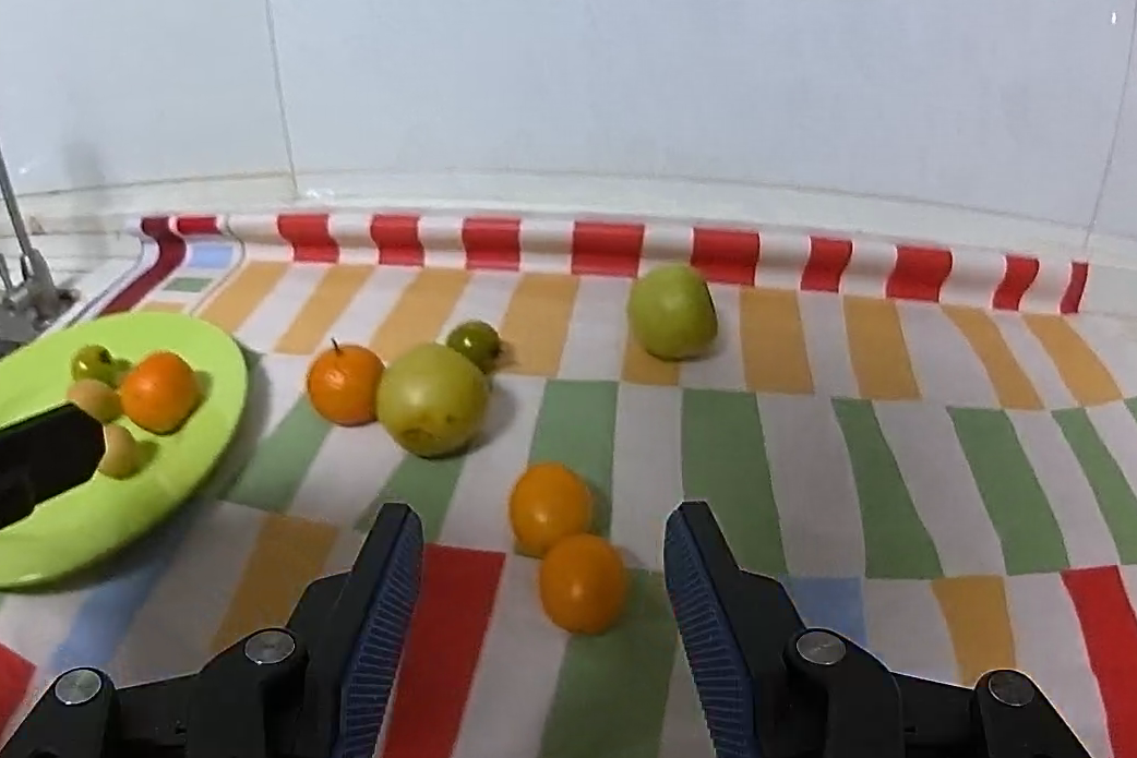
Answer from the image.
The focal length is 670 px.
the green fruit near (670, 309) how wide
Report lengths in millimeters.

About 44 millimeters.

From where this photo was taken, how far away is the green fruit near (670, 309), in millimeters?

I'd say 336 millimeters.

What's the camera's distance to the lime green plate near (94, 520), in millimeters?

246 millimeters or so.

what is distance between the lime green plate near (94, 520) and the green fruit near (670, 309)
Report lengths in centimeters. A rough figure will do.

Approximately 30 centimeters.

